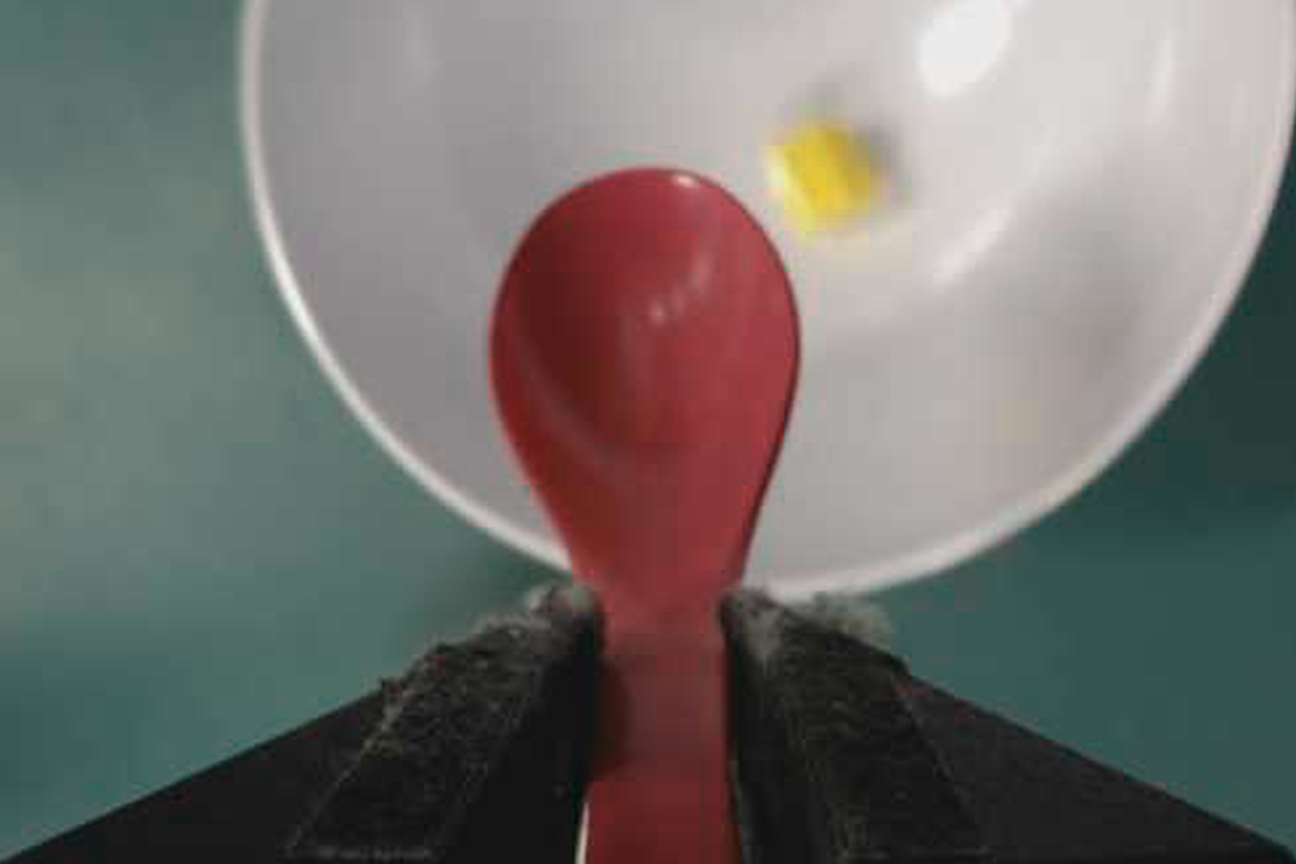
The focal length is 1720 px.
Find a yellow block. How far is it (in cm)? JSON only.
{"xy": [820, 170], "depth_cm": 28.5}
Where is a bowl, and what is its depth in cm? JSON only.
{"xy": [1098, 396], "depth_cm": 23.8}
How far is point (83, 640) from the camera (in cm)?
36.3
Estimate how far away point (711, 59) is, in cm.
28.4
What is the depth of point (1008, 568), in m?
0.305
